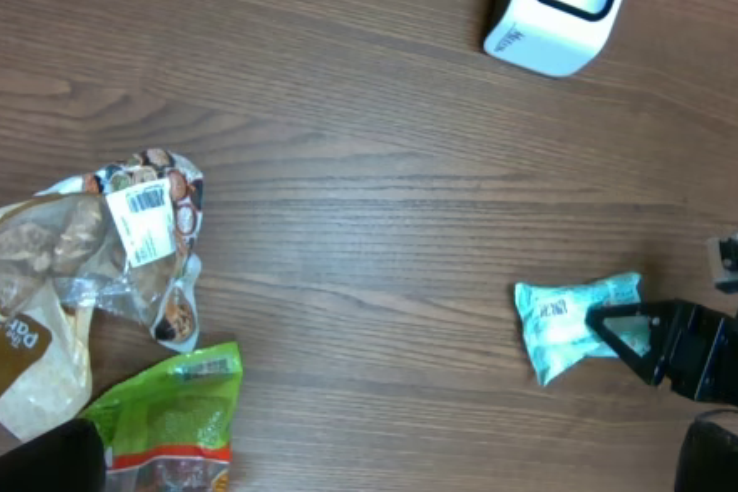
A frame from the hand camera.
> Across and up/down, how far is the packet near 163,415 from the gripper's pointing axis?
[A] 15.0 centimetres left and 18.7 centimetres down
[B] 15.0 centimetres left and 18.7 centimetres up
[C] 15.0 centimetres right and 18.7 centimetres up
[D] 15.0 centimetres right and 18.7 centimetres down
A
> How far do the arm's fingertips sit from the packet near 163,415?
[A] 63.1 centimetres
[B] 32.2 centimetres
B
